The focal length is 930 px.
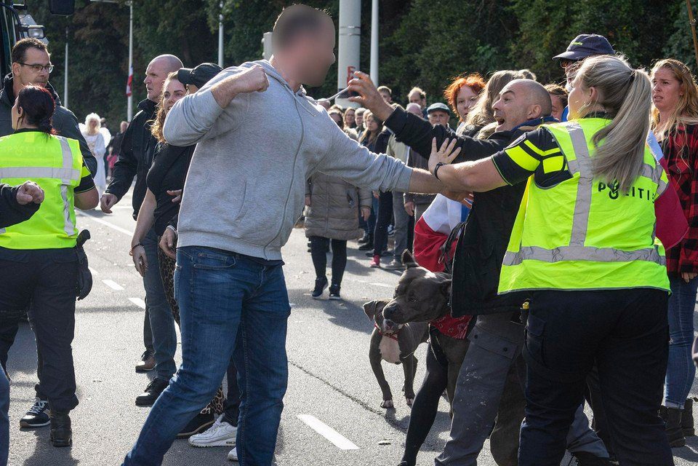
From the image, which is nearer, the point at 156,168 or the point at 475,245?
the point at 475,245

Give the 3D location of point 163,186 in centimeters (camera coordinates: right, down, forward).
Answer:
(-104, -26, 521)

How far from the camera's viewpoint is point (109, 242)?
49.4ft

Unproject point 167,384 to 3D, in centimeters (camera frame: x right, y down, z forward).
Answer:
(-115, 96, 589)

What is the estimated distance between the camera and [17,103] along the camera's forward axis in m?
4.83

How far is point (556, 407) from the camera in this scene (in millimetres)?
3479

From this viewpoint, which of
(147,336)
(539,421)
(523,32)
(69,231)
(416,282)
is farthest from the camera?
(523,32)

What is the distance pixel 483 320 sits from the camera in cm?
396

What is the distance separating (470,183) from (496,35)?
18.6 metres

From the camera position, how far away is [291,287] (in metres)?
10.6

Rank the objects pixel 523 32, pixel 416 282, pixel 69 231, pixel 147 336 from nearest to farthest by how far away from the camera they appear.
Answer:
pixel 416 282 → pixel 69 231 → pixel 147 336 → pixel 523 32

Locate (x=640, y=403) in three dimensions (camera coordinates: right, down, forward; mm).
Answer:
(1063, 623, 3385)

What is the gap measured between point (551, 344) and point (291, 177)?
118 cm

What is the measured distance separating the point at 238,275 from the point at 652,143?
1.96 m

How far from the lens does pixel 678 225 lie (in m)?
4.01

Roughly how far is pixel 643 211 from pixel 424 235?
4.23 feet

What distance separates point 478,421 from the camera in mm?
3879

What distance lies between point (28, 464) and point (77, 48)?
2072 inches

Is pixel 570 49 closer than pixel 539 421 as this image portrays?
No

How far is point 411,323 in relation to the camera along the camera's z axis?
4.53 m

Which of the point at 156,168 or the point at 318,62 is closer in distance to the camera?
the point at 318,62

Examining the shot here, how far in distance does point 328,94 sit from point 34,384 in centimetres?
2226

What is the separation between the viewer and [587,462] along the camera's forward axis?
13.6ft
